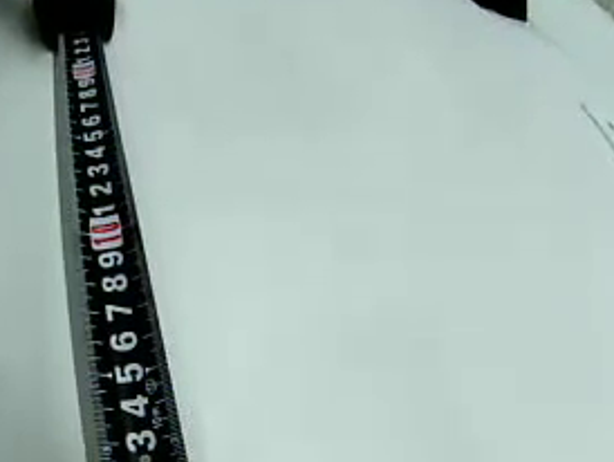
With the blade seen at (108, 306) set to zero depth, the spot at pixel (261, 79) sits at 10 centimeters.
With the spot at pixel (370, 270) set to zero depth, the spot at pixel (404, 77) sits at 9 centimeters.
With the spot at pixel (79, 359) set to zero depth, the spot at pixel (187, 205) sits at 5 centimeters.
With the spot at pixel (50, 209) set to zero depth, the spot at pixel (63, 39) sits at 6 centimeters.
Going straight from the spot at pixel (370, 270) to the spot at pixel (187, 205) covers 7 centimeters.
